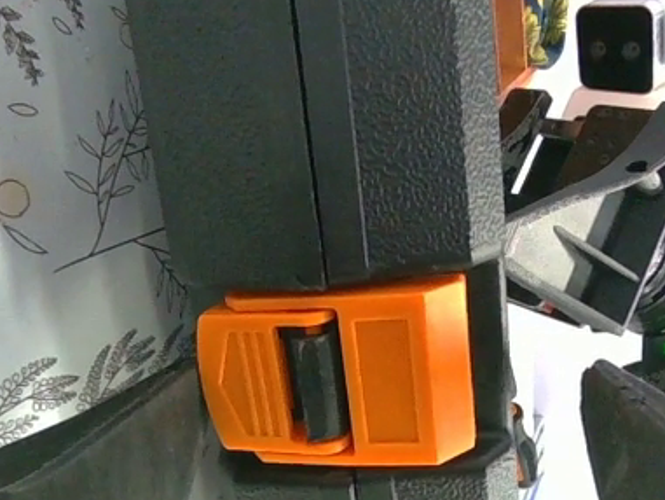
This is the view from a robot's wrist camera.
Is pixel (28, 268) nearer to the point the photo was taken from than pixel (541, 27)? yep
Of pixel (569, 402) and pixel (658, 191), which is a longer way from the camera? pixel (569, 402)
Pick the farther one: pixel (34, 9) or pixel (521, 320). pixel (521, 320)
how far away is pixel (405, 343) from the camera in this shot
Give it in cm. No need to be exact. 12 centimetres
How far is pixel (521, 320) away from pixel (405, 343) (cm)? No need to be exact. 58 centimetres
